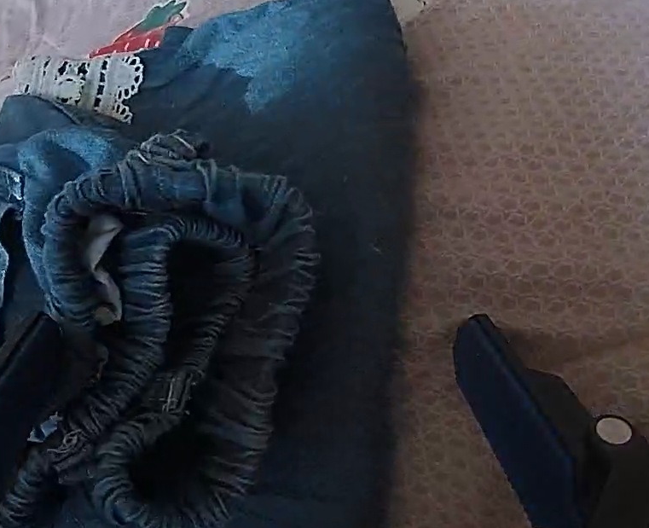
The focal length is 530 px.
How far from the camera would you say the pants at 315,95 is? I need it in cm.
14.2cm.
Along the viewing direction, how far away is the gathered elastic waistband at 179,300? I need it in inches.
4.5in.
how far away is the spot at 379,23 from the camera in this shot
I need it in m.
0.148m.
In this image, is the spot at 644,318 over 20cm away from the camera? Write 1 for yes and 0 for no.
0
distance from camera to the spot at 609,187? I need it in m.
0.119m.
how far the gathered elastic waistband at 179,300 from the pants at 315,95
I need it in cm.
6.9cm.
